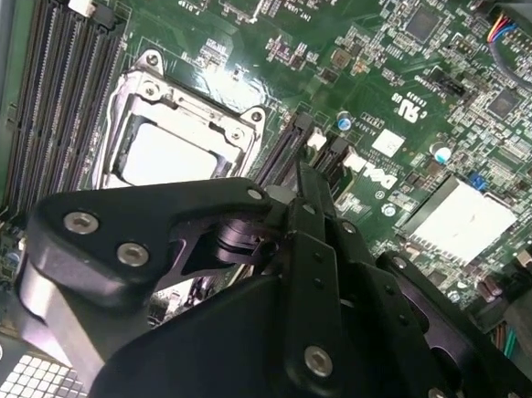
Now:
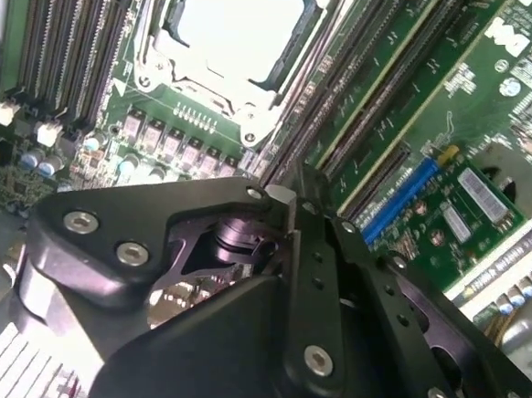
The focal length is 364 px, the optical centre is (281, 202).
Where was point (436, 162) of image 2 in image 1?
hidden
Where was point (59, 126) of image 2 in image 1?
hidden
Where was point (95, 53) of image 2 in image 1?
[63, 183]
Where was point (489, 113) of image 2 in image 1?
[378, 225]
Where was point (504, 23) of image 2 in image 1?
[377, 166]
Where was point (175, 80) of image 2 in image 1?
hidden
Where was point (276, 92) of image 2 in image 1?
hidden
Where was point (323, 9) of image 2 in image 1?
[234, 160]
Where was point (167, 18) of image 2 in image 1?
[116, 162]
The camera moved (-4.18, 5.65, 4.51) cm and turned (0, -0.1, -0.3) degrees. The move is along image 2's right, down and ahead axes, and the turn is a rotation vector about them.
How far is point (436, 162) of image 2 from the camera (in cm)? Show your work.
Same point in image 1: hidden, so can't triangulate
Estimated depth: about 18.2 cm
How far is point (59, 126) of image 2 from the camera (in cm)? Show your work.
Same point in image 1: hidden, so can't triangulate
Estimated depth: about 17.1 cm
